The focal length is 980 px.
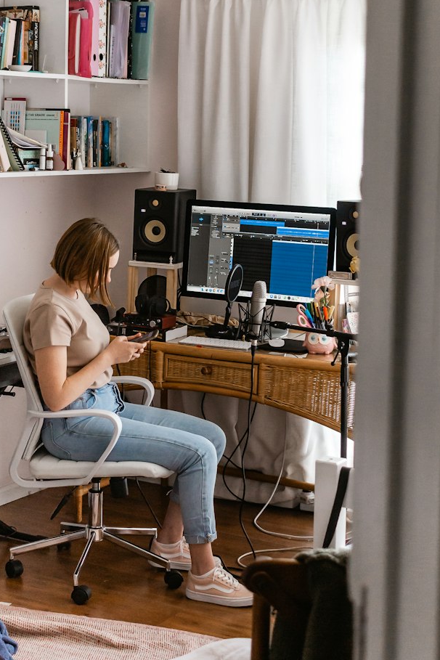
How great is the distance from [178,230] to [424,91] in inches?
148

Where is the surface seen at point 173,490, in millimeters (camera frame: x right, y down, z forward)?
(-158, 534, 3352)

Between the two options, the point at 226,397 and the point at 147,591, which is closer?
the point at 147,591

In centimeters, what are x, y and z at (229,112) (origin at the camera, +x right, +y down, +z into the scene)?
(4, -94, 420)

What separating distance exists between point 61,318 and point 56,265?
212 mm

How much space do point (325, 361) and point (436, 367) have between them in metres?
3.19

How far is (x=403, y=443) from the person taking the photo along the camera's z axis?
0.48m

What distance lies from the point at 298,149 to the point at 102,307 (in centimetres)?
105

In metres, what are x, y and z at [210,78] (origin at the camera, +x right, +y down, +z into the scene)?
(-0.04, -1.10, 4.21)

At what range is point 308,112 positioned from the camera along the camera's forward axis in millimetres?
4050

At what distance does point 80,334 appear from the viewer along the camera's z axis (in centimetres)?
324

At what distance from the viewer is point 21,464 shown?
3512 millimetres

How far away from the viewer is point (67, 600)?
10.7ft

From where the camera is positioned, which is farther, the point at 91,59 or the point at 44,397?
the point at 91,59

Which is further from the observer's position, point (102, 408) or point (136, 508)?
point (136, 508)

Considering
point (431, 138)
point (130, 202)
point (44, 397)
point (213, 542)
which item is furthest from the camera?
point (130, 202)

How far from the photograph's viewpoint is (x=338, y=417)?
365cm

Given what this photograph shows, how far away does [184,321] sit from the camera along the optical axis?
163 inches

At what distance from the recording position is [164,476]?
3228mm

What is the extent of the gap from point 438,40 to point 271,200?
12.4ft

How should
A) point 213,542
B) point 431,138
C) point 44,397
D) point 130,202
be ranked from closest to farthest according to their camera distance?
point 431,138, point 44,397, point 213,542, point 130,202

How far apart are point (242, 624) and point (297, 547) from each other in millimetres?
643

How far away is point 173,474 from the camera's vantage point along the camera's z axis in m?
3.30
